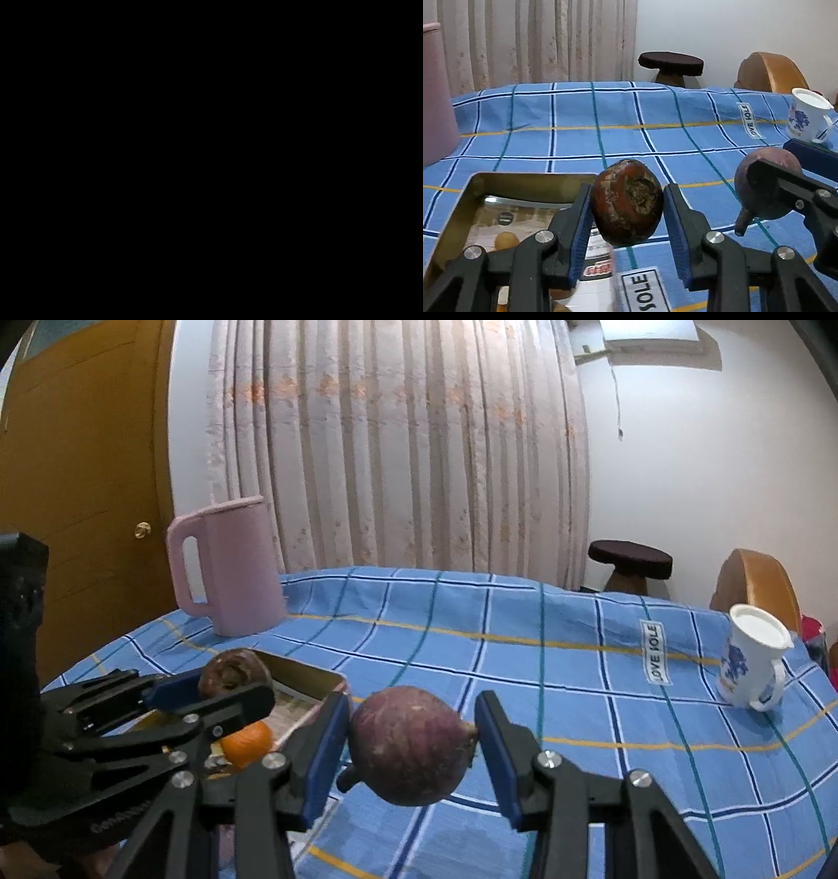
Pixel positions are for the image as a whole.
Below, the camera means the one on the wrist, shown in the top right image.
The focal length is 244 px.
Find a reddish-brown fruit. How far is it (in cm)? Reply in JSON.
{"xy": [627, 207], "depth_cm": 10.0}
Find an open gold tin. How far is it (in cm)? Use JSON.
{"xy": [460, 213], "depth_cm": 18.8}
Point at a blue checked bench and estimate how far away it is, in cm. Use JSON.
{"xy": [585, 133], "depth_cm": 40.9}
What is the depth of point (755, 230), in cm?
23.0
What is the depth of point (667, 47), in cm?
258.0
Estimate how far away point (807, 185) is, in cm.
9.4
